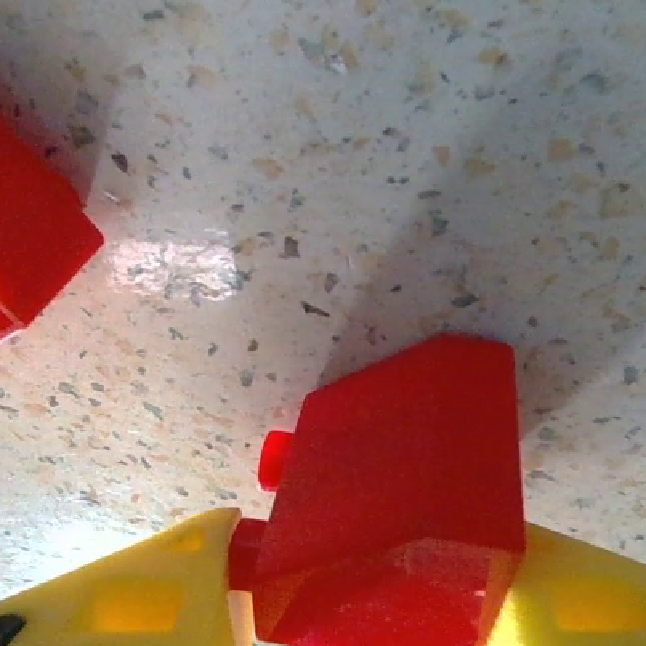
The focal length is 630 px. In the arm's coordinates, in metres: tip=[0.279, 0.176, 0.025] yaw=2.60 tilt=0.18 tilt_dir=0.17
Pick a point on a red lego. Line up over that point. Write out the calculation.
Red lego: pixel (390, 508)
Where the gripper would land: (361, 547)
Error right in the image ≈ 0.005 m
Error up in the image ≈ 0.021 m
Image right, in the arm's axes = (cos(yaw), sin(yaw)) = (cos(2.60), sin(2.60)) = (-0.857, 0.516)
Image up, in the arm's axes = (-sin(yaw), cos(yaw)) = (-0.516, -0.857)
Move = error right × image right + error up × image up = 0.005 × (-0.857, 0.516) + 0.021 × (-0.516, -0.857) = (-0.015, -0.015) m
Goal = tip + move = (0.279, 0.176) + (-0.015, -0.015) = (0.264, 0.161) m
Length of the move = √((-0.015)² + (-0.015)²) = 0.021 m
Lined up already (within 0.02 m)? 0.021 ≥ 0.02, so no
